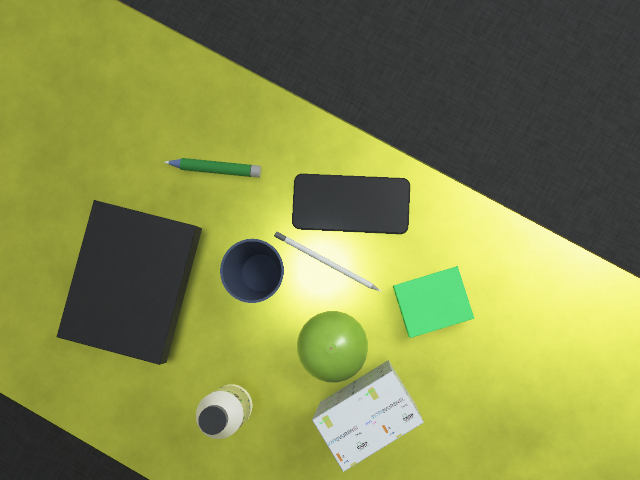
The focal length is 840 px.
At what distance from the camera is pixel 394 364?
1017mm

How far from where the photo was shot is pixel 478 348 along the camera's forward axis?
1.013 metres

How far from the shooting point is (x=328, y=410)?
2.837ft

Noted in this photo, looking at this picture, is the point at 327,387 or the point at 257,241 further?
the point at 327,387

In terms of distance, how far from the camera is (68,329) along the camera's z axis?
1005mm

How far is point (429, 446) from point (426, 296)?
18.2 cm

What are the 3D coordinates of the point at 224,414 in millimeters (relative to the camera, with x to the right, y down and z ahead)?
(-102, 186, 899)

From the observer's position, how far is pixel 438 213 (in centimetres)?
102.7

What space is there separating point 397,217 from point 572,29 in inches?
41.65

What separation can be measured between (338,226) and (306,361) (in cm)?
17.1

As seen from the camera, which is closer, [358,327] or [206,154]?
[358,327]

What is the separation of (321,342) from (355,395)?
10.2 centimetres

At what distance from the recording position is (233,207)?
1.041 metres

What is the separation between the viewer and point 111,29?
1066 mm

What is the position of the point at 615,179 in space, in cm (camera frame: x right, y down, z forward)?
(64.3, -13.2, 183.7)

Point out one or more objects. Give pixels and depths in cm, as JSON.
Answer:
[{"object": "marker", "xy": [216, 167], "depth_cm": 103.1}]

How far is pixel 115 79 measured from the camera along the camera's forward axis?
1061 mm
